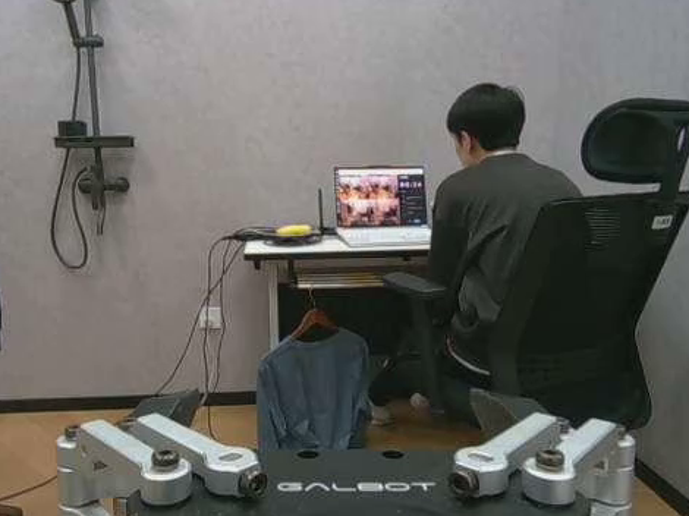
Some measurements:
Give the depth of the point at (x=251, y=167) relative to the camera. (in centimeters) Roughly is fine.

Around 226 cm

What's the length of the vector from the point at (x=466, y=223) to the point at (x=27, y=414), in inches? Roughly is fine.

Around 78 in

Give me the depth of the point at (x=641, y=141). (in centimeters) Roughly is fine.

Around 120 cm

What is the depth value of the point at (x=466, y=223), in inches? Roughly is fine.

Around 57 in

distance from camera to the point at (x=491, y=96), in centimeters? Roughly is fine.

Around 150 cm

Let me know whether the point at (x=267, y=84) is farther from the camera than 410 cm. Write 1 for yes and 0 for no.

0

